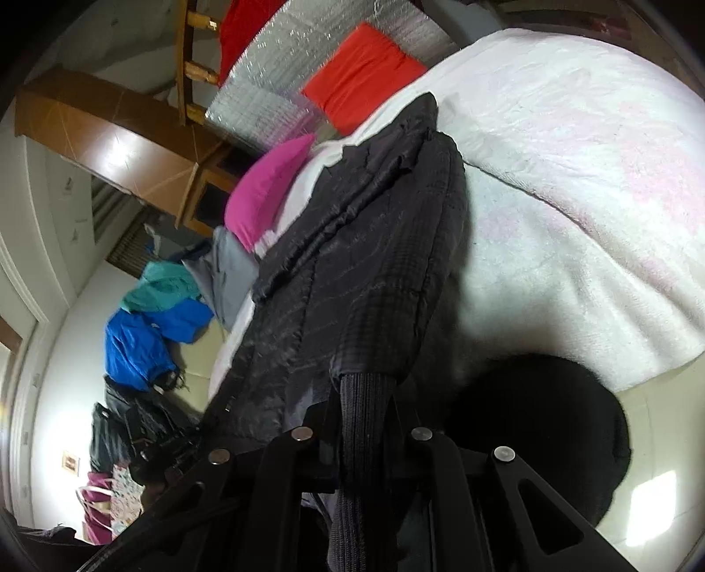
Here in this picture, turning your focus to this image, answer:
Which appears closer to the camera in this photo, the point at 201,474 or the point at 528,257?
the point at 201,474

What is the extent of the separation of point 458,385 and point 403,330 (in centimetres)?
7.6

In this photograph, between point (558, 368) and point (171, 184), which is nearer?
point (558, 368)

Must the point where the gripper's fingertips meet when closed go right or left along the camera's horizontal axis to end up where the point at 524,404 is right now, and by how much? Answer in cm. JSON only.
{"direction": "right", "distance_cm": 8.7}

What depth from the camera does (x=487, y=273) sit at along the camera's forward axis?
17.9cm

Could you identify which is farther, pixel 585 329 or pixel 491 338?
pixel 491 338

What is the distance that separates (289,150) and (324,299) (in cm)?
59.0

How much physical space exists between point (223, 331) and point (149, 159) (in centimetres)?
92.1

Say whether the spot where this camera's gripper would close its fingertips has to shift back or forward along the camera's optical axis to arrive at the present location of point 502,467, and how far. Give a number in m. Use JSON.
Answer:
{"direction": "back", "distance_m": 0.068}

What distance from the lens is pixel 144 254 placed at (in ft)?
11.421

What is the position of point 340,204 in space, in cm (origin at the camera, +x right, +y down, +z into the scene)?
(-2.1, -14.4, 34.8)

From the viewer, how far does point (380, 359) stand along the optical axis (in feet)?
0.347

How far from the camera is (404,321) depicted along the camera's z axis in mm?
117

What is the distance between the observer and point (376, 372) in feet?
0.336

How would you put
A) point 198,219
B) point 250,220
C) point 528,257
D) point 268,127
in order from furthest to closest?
point 198,219 > point 268,127 > point 250,220 > point 528,257

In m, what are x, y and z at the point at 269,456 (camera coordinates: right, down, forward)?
(-0.025, 0.042, 0.068)

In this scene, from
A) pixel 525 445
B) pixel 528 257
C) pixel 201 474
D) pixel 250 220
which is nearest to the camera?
pixel 201 474

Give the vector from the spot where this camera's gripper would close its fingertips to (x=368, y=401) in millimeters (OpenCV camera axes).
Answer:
(3, -4, -35)

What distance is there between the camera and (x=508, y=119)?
213 millimetres

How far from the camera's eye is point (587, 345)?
0.345ft

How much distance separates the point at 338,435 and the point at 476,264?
16.3 centimetres

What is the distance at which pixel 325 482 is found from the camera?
0.067 meters

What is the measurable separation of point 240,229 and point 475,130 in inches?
26.62

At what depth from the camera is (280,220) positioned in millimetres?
798

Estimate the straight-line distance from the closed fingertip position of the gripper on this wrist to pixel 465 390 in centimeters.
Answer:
7.3

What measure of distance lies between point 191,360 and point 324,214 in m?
0.737

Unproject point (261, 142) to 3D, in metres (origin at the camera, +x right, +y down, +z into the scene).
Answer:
(-0.439, -0.781, 1.024)
